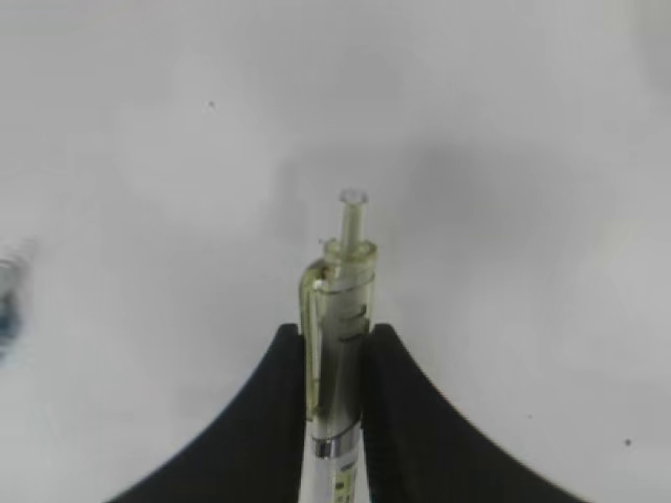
[request] Estimate the camera's range to pixel x=512, y=118. Answer in centimetres.
[reply] 12.4 cm
[request] Give me the range from the camera to pixel x=288, y=155. Answer in centimetres.
[reply] 12.7 cm
[request] depth of pixel x=599, y=84
Answer in centimetres.
[reply] 12.0 cm
[request] please estimate depth for pixel x=416, y=130
Answer in centimetres.
[reply] 12.5 cm
[request] What is the depth value of pixel x=467, y=393? Answer in centimetres.
[reply] 15.3 cm
